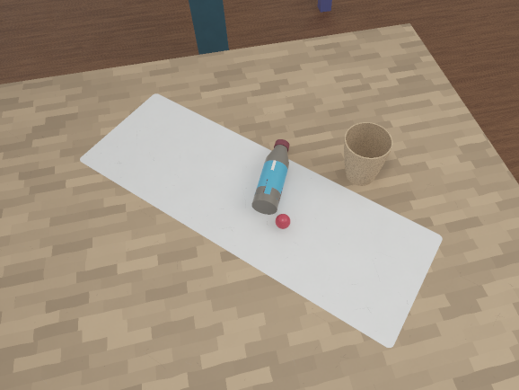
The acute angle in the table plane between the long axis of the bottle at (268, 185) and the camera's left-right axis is 76°.
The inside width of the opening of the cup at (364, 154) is 82 mm.
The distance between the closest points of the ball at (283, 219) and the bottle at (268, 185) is 8 mm.
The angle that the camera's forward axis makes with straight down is 33°.
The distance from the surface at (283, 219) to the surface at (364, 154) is 220 mm.
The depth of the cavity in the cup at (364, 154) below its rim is 101 mm.
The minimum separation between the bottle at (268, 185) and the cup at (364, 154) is 107 mm.
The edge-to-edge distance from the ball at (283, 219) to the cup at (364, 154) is 145 mm.
